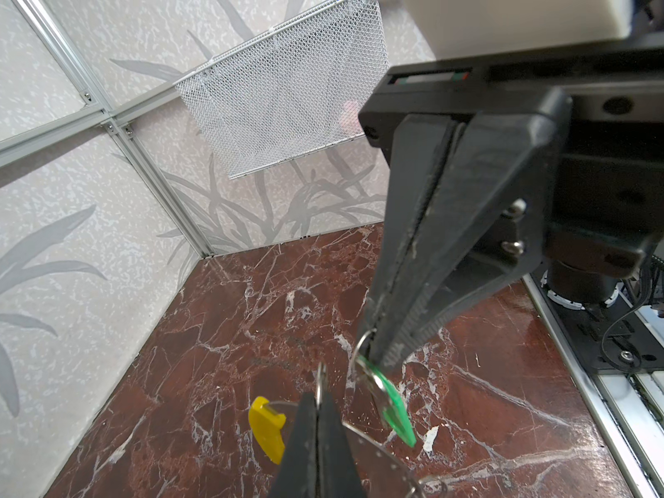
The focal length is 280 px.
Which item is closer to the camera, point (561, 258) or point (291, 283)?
point (561, 258)

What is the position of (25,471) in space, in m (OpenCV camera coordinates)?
(-0.471, 0.319, 0.407)

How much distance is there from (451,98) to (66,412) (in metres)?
0.70

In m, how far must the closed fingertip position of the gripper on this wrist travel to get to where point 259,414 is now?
0.05

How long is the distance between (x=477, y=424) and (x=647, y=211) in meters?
0.29

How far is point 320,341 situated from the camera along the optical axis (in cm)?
44.4

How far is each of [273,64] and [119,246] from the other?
493mm

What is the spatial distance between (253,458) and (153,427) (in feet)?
0.64

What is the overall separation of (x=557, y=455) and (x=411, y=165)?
32.5 centimetres

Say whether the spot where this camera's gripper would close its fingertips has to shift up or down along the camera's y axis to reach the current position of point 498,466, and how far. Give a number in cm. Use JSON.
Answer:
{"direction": "down", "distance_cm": 14.4}

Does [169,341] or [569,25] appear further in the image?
[169,341]

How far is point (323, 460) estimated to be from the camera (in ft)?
0.21

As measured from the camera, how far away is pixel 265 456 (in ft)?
1.13

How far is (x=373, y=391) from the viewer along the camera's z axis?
102mm

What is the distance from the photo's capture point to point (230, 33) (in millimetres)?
509

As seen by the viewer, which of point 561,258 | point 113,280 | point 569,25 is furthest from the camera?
point 113,280

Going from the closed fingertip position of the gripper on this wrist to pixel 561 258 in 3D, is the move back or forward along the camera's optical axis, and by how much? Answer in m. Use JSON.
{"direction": "forward", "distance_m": 0.019}

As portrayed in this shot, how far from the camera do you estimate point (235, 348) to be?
0.49 metres

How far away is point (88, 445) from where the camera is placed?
435mm

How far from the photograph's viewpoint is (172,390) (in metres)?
0.47

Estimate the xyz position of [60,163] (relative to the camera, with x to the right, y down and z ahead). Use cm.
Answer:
(-52.9, -15.6, 51.8)

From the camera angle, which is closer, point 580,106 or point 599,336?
point 580,106

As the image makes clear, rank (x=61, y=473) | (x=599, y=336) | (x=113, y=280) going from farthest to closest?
(x=113, y=280) > (x=61, y=473) > (x=599, y=336)

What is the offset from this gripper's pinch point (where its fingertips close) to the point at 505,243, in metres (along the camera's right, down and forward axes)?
(0.068, -0.052, 0.010)

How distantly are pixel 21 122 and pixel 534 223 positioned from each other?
0.75 meters

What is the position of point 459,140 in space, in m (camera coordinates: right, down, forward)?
(0.039, -0.031, 0.088)

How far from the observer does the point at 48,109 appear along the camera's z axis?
0.51 m
